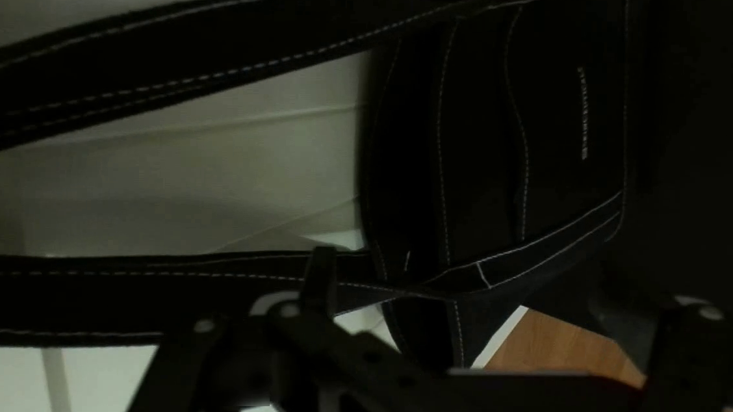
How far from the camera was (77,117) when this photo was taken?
0.18m

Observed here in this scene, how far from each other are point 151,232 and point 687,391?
248 millimetres

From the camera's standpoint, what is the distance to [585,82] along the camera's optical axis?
45.8cm

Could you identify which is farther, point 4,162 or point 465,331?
point 465,331

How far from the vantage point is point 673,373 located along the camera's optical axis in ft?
0.29

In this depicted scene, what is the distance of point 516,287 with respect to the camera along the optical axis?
0.46 meters

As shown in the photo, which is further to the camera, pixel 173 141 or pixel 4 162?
pixel 173 141

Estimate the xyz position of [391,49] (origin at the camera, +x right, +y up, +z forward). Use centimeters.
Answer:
(2.0, 12.7, 38.9)

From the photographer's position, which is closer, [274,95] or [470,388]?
[470,388]

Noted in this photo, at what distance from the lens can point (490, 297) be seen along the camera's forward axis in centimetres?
43.3

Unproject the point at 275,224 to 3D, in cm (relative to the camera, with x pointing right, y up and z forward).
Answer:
(-6.8, -1.4, 35.3)

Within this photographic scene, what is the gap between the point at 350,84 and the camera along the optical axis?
15.01 inches

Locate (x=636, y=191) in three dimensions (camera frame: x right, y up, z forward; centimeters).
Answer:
(33.8, 1.8, 59.4)

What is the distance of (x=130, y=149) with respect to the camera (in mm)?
239

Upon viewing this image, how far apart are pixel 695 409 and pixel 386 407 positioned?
0.167 feet

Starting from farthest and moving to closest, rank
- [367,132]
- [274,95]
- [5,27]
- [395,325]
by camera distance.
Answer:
[395,325] > [367,132] > [274,95] > [5,27]

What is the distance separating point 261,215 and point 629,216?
0.48 metres

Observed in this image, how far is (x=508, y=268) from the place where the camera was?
443mm

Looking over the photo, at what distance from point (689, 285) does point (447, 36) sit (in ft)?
1.53

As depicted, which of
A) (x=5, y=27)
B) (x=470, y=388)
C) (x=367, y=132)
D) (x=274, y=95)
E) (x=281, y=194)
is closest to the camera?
(x=470, y=388)

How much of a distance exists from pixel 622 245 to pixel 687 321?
568 millimetres

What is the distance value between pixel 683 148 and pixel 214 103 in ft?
1.75

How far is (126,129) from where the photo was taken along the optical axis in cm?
23.5
